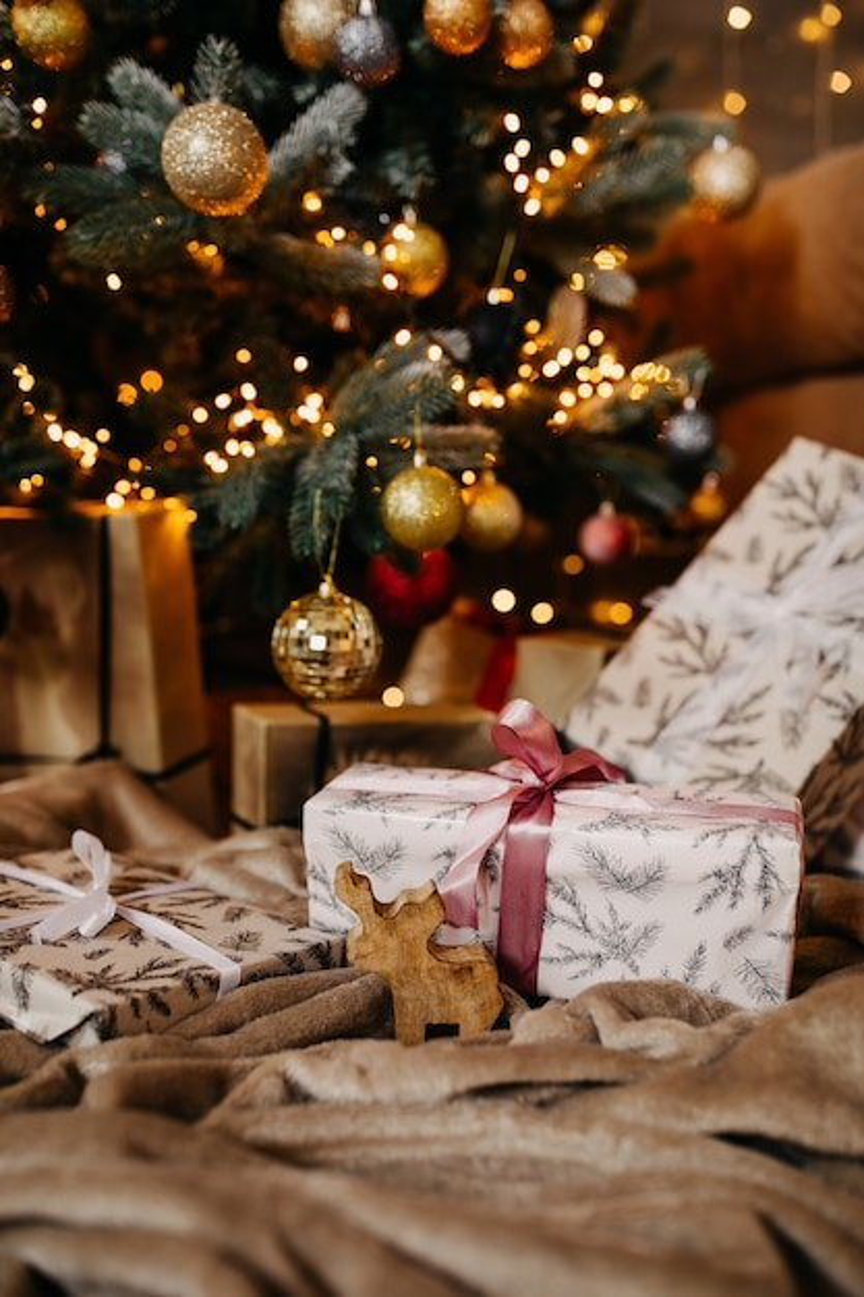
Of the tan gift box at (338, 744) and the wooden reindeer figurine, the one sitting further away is the tan gift box.
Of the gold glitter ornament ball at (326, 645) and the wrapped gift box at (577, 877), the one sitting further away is the gold glitter ornament ball.
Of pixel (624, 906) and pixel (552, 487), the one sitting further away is pixel (552, 487).
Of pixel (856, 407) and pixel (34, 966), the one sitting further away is pixel (856, 407).
